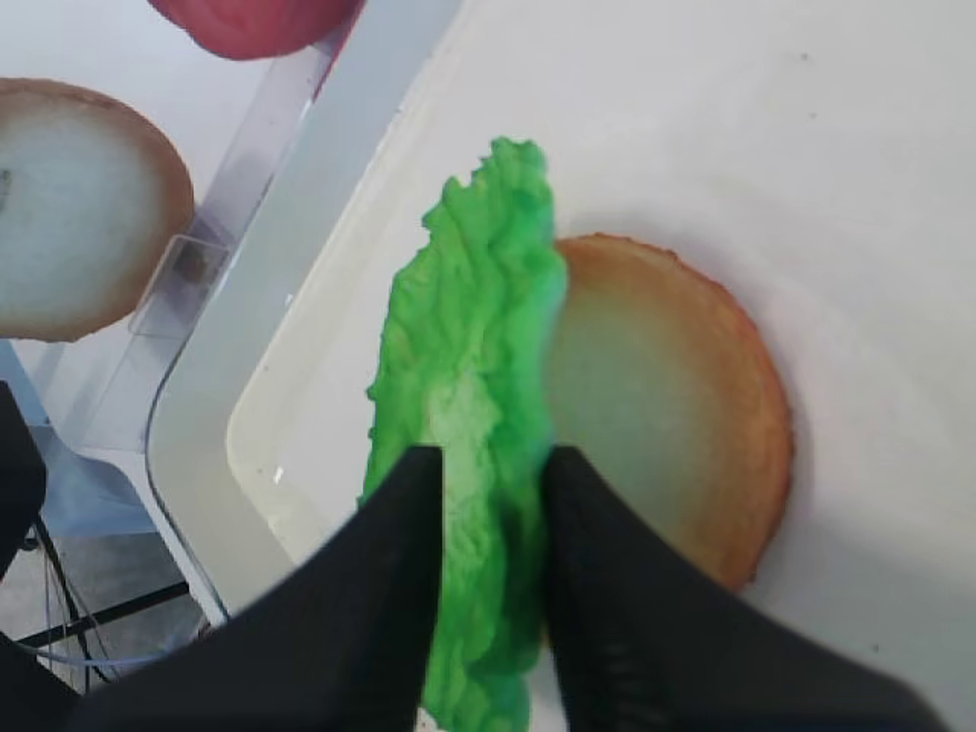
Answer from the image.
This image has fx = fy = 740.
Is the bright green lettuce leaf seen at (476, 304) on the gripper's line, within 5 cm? Yep.
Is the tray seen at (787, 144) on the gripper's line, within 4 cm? Nope.
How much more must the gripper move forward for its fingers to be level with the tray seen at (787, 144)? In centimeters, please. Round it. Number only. 7
